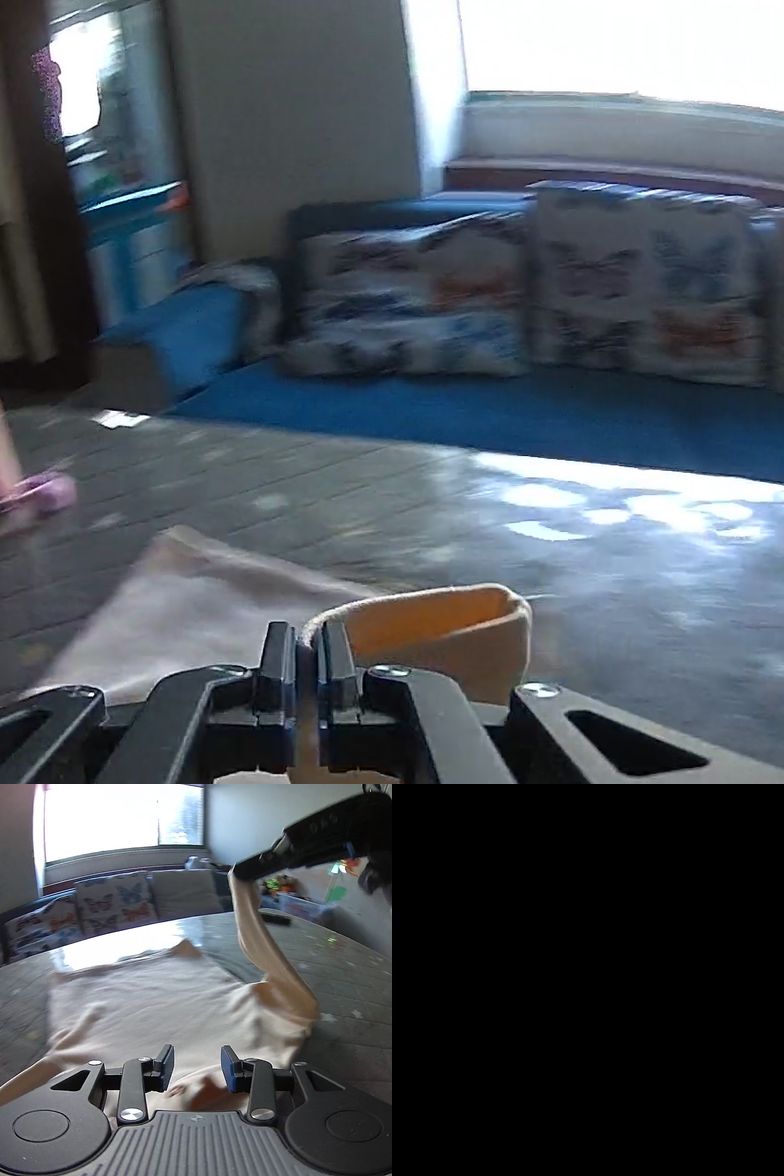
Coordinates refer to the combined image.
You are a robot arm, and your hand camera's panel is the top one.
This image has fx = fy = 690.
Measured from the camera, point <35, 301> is 2.6 m away.
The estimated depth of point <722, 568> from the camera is 0.5 m.
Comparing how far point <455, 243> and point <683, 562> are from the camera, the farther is point <455, 243>.
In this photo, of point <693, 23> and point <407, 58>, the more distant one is point <693, 23>.
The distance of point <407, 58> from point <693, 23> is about 1.3 m.
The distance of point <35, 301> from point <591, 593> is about 2.8 m.
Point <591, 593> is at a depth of 0.4 m.
